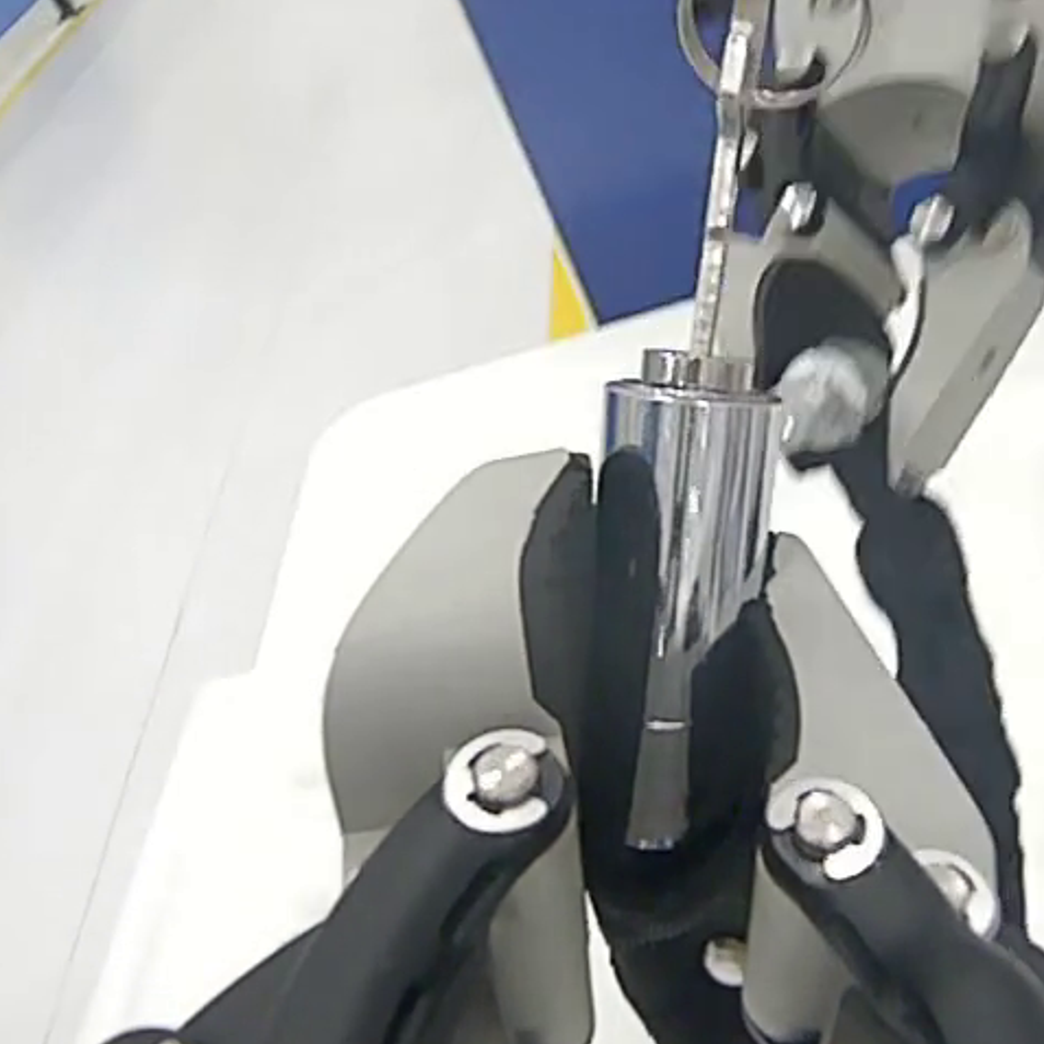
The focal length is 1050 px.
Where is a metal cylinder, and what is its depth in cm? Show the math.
Position in the image: (694, 421)
Edge pixels: (675, 843), (696, 355)
Size in pixels = √((696 - 675)² + (843 - 355)²) = 488 px
Actual size ≈ 5.4 cm
Distance from the camera = focal length · actual size / size in pixels = 1050 · 5.4 / 488 = 11.6 cm
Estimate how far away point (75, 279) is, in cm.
262.8
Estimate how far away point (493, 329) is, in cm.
189.3
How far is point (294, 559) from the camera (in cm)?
65.3
